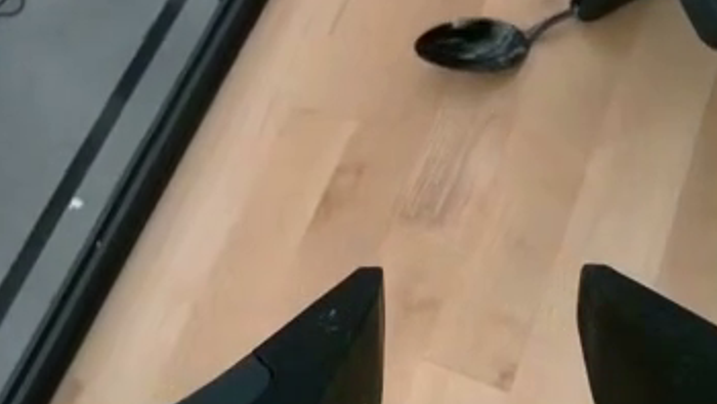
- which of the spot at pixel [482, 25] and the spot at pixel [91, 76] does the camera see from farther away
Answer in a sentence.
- Of the spot at pixel [482, 25] and the spot at pixel [91, 76], the one sitting further away is the spot at pixel [91, 76].
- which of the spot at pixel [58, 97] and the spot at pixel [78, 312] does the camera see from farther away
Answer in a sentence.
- Of the spot at pixel [58, 97] and the spot at pixel [78, 312], the one sitting further away is the spot at pixel [58, 97].
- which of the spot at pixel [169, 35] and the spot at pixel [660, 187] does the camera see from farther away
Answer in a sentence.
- Of the spot at pixel [169, 35] and the spot at pixel [660, 187], the one sitting further away is the spot at pixel [169, 35].
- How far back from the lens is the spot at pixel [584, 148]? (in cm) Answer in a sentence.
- The spot at pixel [584, 148] appears at a camera distance of 33.7 centimetres.
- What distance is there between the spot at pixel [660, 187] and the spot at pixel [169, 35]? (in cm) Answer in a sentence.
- The spot at pixel [169, 35] lies at a distance from the spot at pixel [660, 187] of about 163.2 centimetres.
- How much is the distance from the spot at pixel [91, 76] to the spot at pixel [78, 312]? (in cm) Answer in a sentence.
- Taking depth into account, the spot at pixel [91, 76] and the spot at pixel [78, 312] are 155.4 centimetres apart.
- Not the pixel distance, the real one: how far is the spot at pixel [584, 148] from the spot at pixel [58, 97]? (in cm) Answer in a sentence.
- A string stretched from the spot at pixel [584, 148] to the spot at pixel [58, 97] would measure 177.1 centimetres.
